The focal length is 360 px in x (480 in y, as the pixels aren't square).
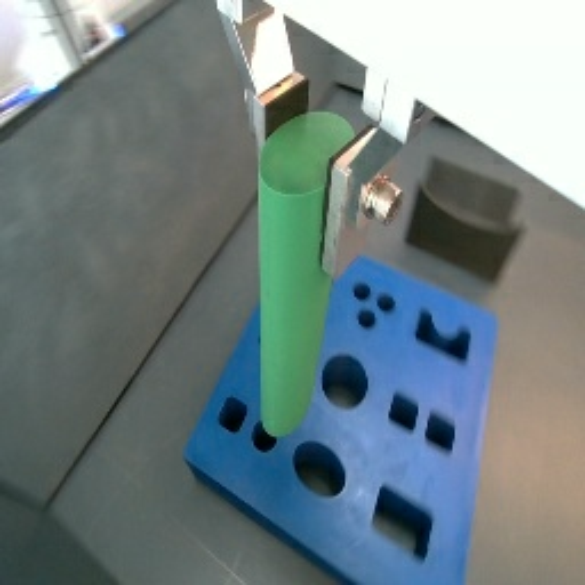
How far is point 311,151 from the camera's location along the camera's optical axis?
126mm

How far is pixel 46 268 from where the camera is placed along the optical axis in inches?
13.73

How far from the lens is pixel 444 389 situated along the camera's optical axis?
0.327 m

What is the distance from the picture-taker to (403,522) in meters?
0.315

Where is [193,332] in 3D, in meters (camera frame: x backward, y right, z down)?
(-0.423, -0.109, 0.033)

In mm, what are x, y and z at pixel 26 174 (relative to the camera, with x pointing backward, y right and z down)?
(-345, -252, -88)

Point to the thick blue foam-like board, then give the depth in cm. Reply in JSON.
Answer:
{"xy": [469, 460], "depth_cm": 29.7}

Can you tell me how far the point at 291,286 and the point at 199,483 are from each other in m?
0.258

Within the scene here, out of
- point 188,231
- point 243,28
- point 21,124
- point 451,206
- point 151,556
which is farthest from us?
point 451,206

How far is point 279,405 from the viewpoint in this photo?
0.697 ft

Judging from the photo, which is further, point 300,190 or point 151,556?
point 151,556

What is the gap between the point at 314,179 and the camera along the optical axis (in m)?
0.119

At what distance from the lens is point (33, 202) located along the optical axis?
0.346 m

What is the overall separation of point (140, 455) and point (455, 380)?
31.2 centimetres

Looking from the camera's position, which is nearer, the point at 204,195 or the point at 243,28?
the point at 243,28

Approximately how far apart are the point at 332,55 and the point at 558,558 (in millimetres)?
629

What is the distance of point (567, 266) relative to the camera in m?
0.452

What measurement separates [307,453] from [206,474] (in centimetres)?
9.0
